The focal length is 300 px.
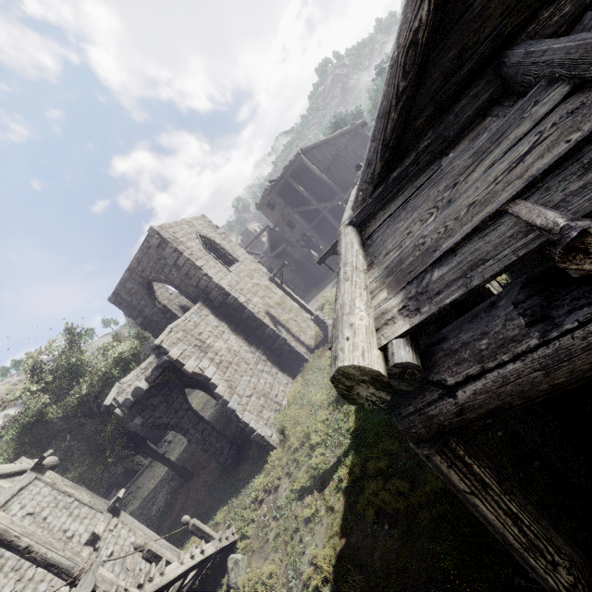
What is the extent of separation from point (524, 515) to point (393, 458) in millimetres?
6258

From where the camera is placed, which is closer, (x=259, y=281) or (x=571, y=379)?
(x=571, y=379)

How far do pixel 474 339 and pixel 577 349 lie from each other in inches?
17.7

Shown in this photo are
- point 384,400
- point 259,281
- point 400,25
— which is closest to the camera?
point 384,400

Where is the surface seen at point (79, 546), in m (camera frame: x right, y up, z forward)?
(-6.53, -7.53, 8.91)

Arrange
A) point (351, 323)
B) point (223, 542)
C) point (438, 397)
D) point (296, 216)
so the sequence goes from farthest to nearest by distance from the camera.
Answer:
point (296, 216)
point (223, 542)
point (351, 323)
point (438, 397)

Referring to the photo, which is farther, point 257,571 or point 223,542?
point 223,542

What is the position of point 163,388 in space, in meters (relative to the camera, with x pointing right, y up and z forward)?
(-6.67, -4.67, 14.87)

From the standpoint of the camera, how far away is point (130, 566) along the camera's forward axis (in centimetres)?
935

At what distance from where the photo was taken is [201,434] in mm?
14547

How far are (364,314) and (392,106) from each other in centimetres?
223

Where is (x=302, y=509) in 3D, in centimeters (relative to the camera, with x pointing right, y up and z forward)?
(19, -676, 939)

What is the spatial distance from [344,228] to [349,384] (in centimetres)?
226

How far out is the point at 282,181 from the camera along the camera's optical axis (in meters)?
29.1

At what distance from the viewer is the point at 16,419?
41.3 feet

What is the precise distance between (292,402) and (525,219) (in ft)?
48.2

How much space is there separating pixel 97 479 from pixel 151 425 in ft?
24.5

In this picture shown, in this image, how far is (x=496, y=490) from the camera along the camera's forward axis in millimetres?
2193

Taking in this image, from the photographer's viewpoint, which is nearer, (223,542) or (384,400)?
(384,400)

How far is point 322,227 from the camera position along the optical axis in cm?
3219

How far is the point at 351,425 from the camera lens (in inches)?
403

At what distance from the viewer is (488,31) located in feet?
8.70

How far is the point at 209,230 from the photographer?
66.2ft
